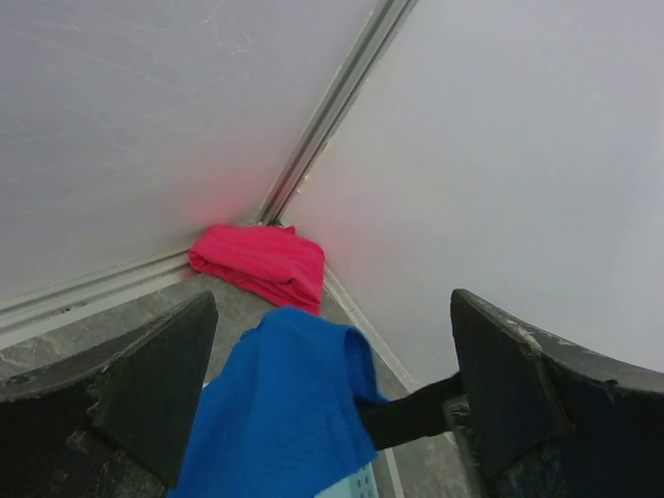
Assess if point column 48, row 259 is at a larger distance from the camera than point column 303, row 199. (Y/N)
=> N
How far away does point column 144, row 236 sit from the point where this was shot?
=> 57.4 cm
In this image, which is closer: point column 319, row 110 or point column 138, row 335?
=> Point column 138, row 335
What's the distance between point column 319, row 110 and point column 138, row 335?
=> 57.3 cm
